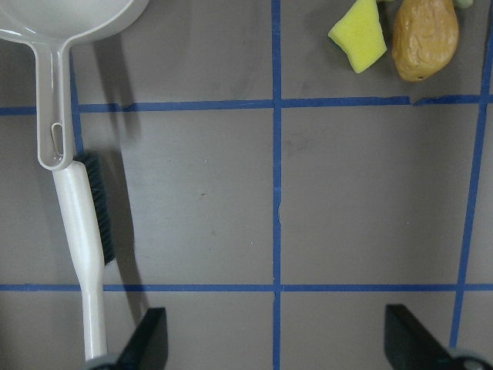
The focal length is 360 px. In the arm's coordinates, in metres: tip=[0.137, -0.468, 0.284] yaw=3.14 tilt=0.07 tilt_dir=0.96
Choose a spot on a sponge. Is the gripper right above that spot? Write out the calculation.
Sponge: pixel (358, 35)
Going straight down, the gripper lands at: (268, 195)
Gap right in the picture ≈ 0.096 m
Gap up in the picture ≈ 0.176 m
Picture right, in the arm's axes = (cos(yaw), sin(yaw)) = (cos(3.14), sin(3.14)) = (-1.000, 0.002)
Picture up, in the arm's axes = (-sin(yaw), cos(yaw)) = (-0.002, -1.000)
Move = gap right * picture right + gap up * picture up = 0.096 * (-1.000, 0.002) + 0.176 * (-0.002, -1.000) = (-0.096, -0.176) m
Goal = tip + move = (0.137, -0.468) + (-0.096, -0.176) = (0.041, -0.644) m
Distance to move = sqrt((-0.096)^2 + (-0.176)^2) = 0.200 m
Lined up (within 0.02 m)? 0.200 >= 0.02, so no
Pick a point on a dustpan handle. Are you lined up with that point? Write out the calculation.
Dustpan handle: pixel (55, 130)
Going straight down, the gripper lands at: (268, 195)
Gap right in the picture ≈ -0.213 m
Gap up in the picture ≈ 0.086 m
Picture right, in the arm's axes = (cos(yaw), sin(yaw)) = (cos(3.14), sin(3.14)) = (-1.000, 0.002)
Picture up, in the arm's axes = (-sin(yaw), cos(yaw)) = (-0.002, -1.000)
Move = gap right * picture right + gap up * picture up = -0.213 * (-1.000, 0.002) + 0.086 * (-0.002, -1.000) = (0.213, -0.086) m
Goal = tip + move = (0.137, -0.468) + (0.213, -0.086) = (0.350, -0.554) m
Distance to move = sqrt(0.213^2 + (-0.086)^2) = 0.230 m
Lined up (within 0.02 m)? 0.230 >= 0.02, so no
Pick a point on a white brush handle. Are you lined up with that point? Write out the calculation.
White brush handle: pixel (71, 179)
Going straight down, the gripper lands at: (268, 195)
Gap right in the picture ≈ -0.215 m
Gap up in the picture ≈ 0.034 m
Picture right, in the arm's axes = (cos(yaw), sin(yaw)) = (cos(3.14), sin(3.14)) = (-1.000, 0.002)
Picture up, in the arm's axes = (-sin(yaw), cos(yaw)) = (-0.002, -1.000)
Move = gap right * picture right + gap up * picture up = -0.215 * (-1.000, 0.002) + 0.034 * (-0.002, -1.000) = (0.215, -0.034) m
Goal = tip + move = (0.137, -0.468) + (0.215, -0.034) = (0.352, -0.502) m
Distance to move = sqrt(0.215^2 + (-0.034)^2) = 0.218 m
Lined up (within 0.02 m)? 0.218 >= 0.02, so no
